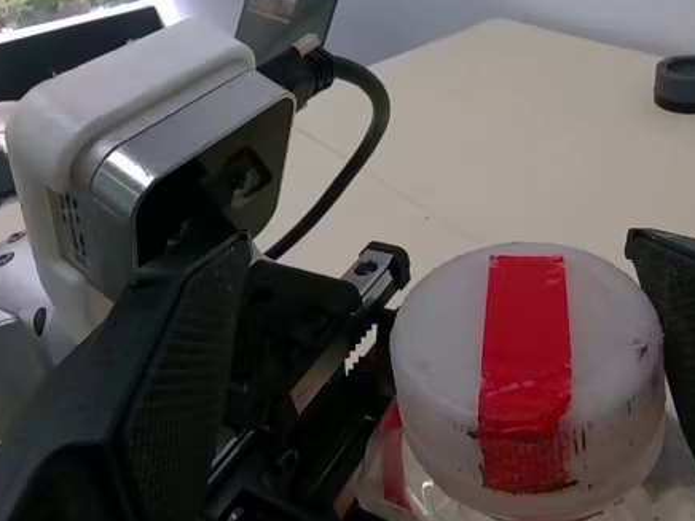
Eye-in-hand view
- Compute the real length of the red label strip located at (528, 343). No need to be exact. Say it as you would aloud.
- Three centimetres
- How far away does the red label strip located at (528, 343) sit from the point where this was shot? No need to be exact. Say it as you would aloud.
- Eight centimetres
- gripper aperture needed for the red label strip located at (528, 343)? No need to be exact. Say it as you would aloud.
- One centimetre
